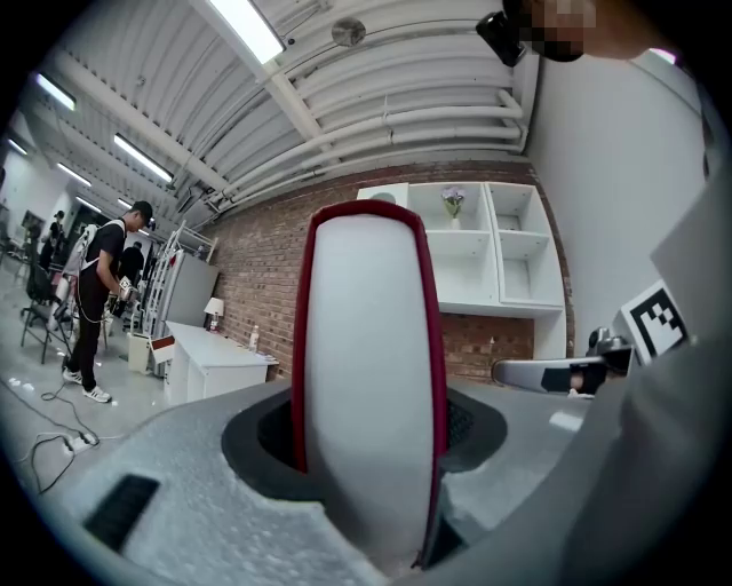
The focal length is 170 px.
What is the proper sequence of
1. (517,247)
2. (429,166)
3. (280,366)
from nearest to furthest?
1. (517,247)
2. (280,366)
3. (429,166)

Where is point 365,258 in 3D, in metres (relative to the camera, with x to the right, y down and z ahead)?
(0.000, -0.016, 0.083)

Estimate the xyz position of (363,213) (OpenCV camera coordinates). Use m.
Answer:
(-0.002, -0.044, 0.094)

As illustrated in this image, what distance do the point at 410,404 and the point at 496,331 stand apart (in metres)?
1.008

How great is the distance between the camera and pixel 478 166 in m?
1.141

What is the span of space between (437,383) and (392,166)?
6.050 feet

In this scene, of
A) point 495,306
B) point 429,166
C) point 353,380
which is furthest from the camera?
point 429,166

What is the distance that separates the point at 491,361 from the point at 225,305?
247.9cm

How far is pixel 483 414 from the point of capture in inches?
2.10

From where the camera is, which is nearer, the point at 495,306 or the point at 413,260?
the point at 413,260

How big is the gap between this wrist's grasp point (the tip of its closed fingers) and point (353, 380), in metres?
0.048

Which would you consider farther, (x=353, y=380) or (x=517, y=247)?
(x=517, y=247)

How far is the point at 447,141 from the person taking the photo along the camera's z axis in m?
1.096

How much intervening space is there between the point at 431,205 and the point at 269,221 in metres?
1.818

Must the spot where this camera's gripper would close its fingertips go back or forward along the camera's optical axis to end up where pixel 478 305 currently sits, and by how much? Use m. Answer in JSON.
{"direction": "forward", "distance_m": 0.505}

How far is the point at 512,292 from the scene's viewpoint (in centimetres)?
77.5

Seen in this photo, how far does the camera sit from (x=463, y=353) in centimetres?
81.6

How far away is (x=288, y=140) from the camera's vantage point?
1.493 metres

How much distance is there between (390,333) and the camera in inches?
2.82

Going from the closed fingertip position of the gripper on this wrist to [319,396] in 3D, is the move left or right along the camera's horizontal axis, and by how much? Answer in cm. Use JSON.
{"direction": "left", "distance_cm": 2.8}

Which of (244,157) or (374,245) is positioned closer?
(374,245)

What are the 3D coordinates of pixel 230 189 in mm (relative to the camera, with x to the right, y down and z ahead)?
(-1863, -1383, 1808)

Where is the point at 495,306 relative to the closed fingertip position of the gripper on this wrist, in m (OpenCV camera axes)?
(0.502, 0.010, 0.477)

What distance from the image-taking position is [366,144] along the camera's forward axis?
1.193m

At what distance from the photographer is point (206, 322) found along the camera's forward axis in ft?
5.203

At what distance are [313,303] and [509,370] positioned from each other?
0.641 ft

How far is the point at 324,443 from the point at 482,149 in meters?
1.985
